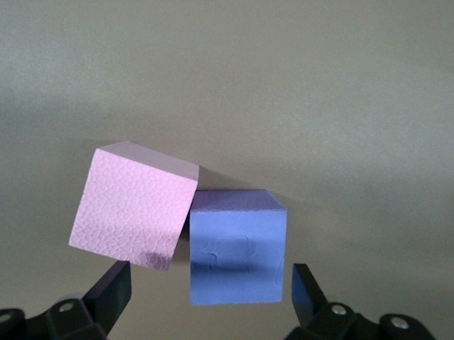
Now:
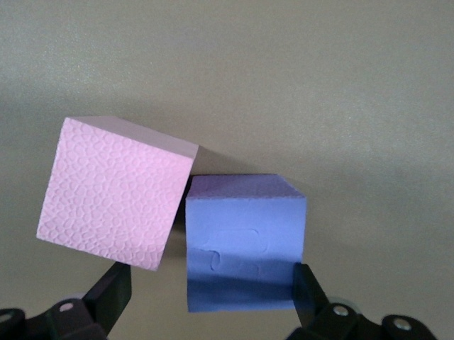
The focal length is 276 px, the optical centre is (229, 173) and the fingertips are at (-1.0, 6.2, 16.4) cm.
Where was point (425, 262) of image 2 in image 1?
[392, 264]
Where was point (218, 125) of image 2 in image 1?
[215, 148]
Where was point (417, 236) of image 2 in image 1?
[385, 242]
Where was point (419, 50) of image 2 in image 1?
[382, 87]
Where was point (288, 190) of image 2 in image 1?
[272, 204]
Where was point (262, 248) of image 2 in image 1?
[251, 251]
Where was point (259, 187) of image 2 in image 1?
[249, 201]
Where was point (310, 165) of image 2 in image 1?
[293, 182]
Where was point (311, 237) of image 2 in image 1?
[295, 243]
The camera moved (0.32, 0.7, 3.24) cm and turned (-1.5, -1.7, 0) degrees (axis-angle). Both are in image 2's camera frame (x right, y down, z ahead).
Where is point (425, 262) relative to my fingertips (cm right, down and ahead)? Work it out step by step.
Match in image 1: (392, 264)
Lens distortion: small
Corrected for the turn = (392, 264) rotated by (1.5, 1.7, 0) degrees = (402, 258)
Disparity in x = 402 - 425 = -23 px
Pixels from centre = 402 - 229 = 173 px
Depth = (focal length * move right - pixels from centre * move ahead) / disparity = (276 * 0.32 - 173 * 3.24) / (-23) = (88.32 - 560.52) / (-23) = -472.2 / (-23) = 20.5 cm
Right of the camera ~ 14.7 cm
Down from the camera ~ 6.8 cm
From the fingertips = (right, down, depth) - fingertips = (14.7, 6.8, 20.5) - (-1.0, 6.2, 16.4) = (15.7, 0.6, 4.1) cm
Between the fingers? no
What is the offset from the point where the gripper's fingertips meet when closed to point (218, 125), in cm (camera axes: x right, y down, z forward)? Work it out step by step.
Match in image 1: (215, 148)
Lens distortion: small
Corrected for the turn = (215, 148) rotated by (1.5, 1.7, 0) degrees = (223, 141)
Disparity in y = 141 - 125 = 16 px
Pixels from centre = 141 - 173 = -32 px
Depth = (focal length * move down - pixels from centre * move ahead) / disparity = (276 * 0.7 - (-32) * 3.24) / 16 = (193.2 - (-103.68)) / 16 = 296.88 / 16 = 18.6 cm
Right of the camera = (x - centre x) * depth / focal length = (218 - 229) * 18.6 / 276 = -0.7 cm
Down from the camera = (y - centre y) * depth / focal length = (125 - 173) * 18.6 / 276 = -3.2 cm
From the fingertips = (right, down, depth) - fingertips = (-0.7, -3.2, 18.6) - (-1.0, 6.2, 16.4) = (0.3, -9.4, 2.2) cm
Between the fingers? no
